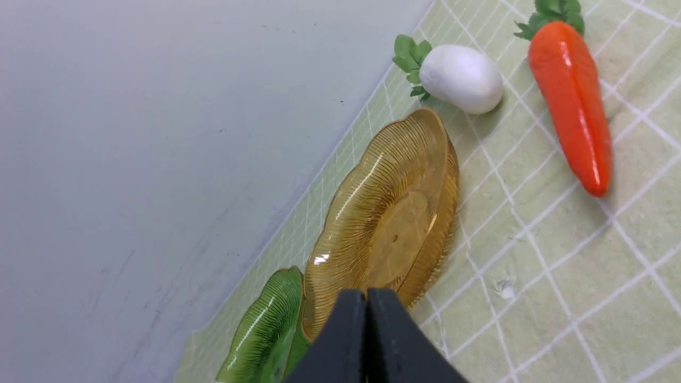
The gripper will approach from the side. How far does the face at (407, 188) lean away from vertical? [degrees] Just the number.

85

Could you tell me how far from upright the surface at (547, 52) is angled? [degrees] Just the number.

79

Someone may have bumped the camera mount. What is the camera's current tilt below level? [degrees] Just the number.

18

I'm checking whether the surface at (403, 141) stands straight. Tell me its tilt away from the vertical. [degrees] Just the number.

36

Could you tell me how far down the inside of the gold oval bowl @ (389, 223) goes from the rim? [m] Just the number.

0.037

